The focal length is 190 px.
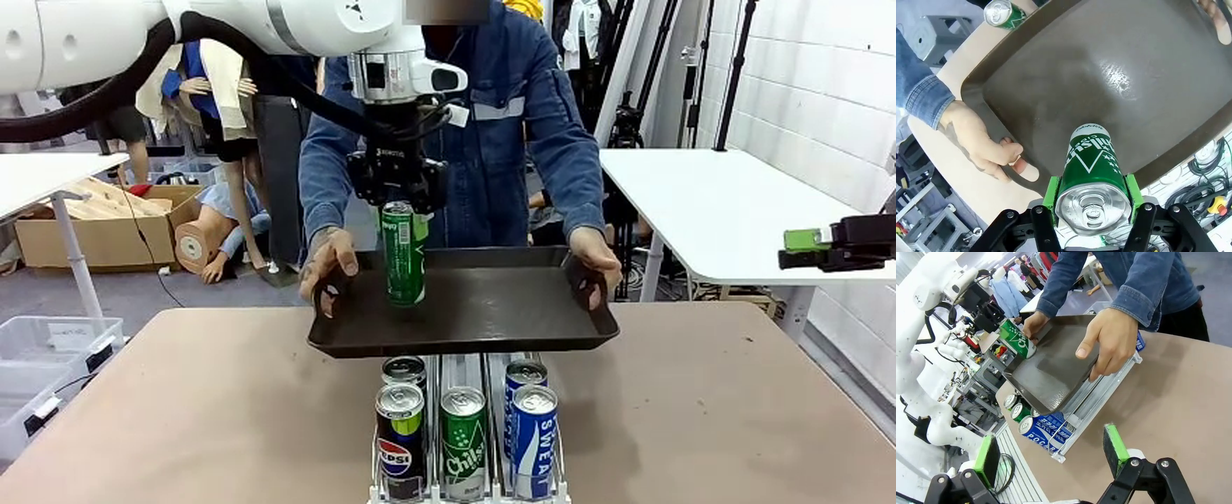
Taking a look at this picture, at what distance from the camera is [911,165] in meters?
1.230

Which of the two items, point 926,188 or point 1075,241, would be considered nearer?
point 1075,241

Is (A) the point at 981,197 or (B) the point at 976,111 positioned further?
(A) the point at 981,197

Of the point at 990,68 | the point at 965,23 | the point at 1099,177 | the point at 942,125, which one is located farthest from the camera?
the point at 965,23

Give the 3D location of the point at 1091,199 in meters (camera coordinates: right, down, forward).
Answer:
(0.016, 0.042, 0.106)

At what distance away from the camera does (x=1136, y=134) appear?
0.878 feet

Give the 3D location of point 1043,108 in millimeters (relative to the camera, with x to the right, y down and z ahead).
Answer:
(-29, -27, 270)

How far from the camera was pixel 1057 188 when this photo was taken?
0.128m

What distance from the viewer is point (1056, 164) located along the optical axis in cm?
29.6

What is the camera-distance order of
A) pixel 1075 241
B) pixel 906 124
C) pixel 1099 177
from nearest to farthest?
pixel 1099 177
pixel 1075 241
pixel 906 124

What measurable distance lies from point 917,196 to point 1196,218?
230.8 centimetres

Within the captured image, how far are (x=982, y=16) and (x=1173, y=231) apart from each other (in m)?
1.535

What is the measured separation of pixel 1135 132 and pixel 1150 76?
84 mm

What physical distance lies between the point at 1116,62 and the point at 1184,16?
0.446ft

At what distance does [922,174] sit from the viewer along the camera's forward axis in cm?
161.0

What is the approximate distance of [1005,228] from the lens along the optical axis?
9.2cm

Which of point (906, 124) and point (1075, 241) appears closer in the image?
point (1075, 241)

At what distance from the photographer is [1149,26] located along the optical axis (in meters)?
0.216

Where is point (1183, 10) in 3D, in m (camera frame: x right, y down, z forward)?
(0.175, -0.172, 0.200)

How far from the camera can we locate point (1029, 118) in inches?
10.88

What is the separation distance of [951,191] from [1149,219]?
2199 millimetres

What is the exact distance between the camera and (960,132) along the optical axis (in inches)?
7.76

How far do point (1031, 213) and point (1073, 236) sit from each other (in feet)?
2.559
